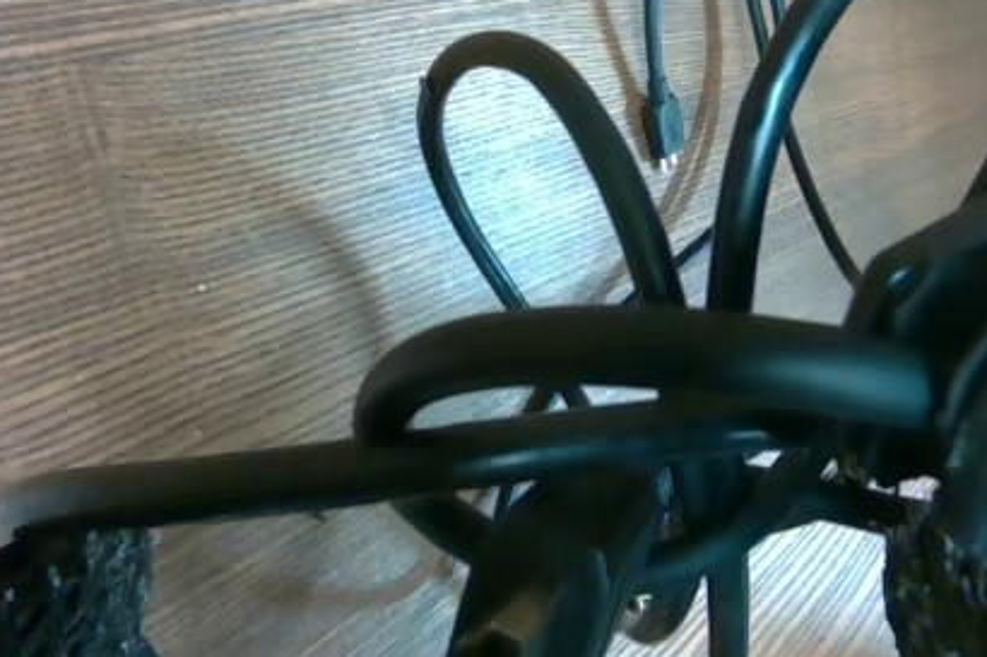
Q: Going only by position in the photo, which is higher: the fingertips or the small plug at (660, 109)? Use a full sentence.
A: The small plug at (660, 109) is higher in the photo.
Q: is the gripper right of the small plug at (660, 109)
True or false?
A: false
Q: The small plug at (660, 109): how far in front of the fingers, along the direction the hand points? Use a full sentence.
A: Projected onto the approach axis, the distance from the fingertips to the small plug at (660, 109) comes to 0.216 m.
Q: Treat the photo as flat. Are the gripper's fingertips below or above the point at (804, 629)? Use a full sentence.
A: In the photo, the gripper's fingertips are above the point at (804, 629).
